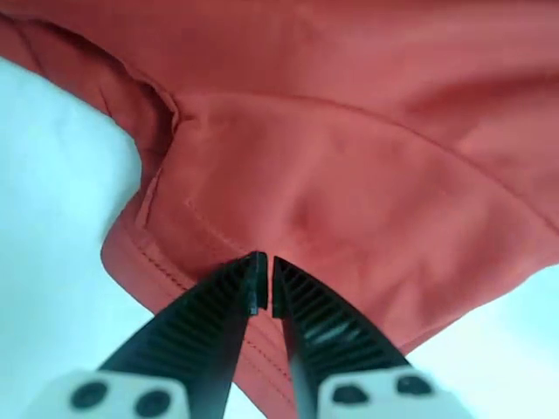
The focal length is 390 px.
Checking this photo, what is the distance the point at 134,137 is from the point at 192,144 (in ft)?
0.06

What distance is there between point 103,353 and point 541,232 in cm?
17.0

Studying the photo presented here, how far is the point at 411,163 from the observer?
0.14m

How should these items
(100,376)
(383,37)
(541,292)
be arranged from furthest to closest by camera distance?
(541,292) > (383,37) > (100,376)

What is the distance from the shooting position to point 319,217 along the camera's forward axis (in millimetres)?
138

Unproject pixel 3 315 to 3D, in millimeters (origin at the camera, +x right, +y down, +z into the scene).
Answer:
(-108, 40, 149)

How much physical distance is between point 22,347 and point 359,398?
5.59 inches

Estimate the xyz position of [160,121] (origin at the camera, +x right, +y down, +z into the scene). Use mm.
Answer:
(-42, -29, 129)

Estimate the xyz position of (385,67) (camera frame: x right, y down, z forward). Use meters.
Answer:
(0.031, -0.045, 0.126)

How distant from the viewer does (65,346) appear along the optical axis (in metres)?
0.15

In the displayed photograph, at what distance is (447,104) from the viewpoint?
0.13 m

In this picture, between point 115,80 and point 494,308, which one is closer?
point 115,80

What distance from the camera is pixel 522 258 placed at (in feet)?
0.46

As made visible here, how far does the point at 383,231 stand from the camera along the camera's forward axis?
141 mm

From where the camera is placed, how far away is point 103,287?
5.83 inches

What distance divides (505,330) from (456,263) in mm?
43

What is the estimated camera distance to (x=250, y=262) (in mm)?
124

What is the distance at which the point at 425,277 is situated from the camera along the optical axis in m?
0.14

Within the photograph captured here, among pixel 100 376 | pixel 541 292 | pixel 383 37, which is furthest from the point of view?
pixel 541 292

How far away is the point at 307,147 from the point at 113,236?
0.251 feet

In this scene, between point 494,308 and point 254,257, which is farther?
point 494,308

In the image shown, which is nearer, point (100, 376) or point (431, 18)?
point (100, 376)

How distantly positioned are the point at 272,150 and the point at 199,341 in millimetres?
65
